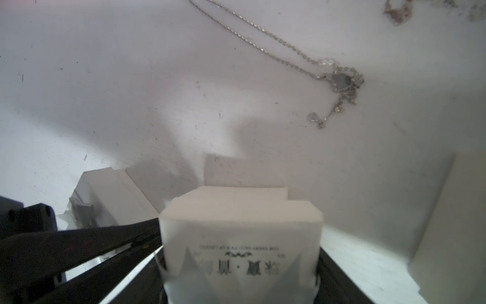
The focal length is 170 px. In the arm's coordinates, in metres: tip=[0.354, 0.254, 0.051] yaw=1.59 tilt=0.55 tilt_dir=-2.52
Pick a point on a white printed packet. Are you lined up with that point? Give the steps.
White printed packet: pixel (240, 226)
Where the gripper would land: (242, 247)
Error right in the image ≈ 0.006 m
Error up in the image ≈ 0.021 m
Image right, in the arm's axes = (cos(yaw), sin(yaw)) = (cos(1.59), sin(1.59)) = (-0.019, 1.000)
Image up, in the arm's axes = (-sin(yaw), cos(yaw)) = (-1.000, -0.019)
Move = error right × image right + error up × image up = 0.006 × (-0.019, 1.000) + 0.021 × (-1.000, -0.019) = (-0.021, 0.006) m
Target = tip + move = (0.354, 0.254) + (-0.021, 0.006) = (0.333, 0.260) m
Distance to move = √((-0.021)² + 0.006²) = 0.022 m
Lined up (within 0.02 m)? 0.022 ≥ 0.02, so no
